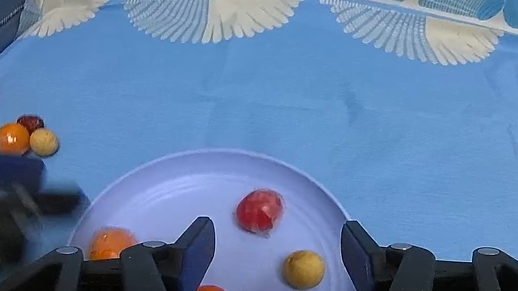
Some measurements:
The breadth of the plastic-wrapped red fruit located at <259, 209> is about 0.030 m.
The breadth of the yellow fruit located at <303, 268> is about 0.027 m.
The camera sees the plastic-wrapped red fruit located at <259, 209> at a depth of 0.270 m.
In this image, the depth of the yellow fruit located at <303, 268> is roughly 0.240 m.
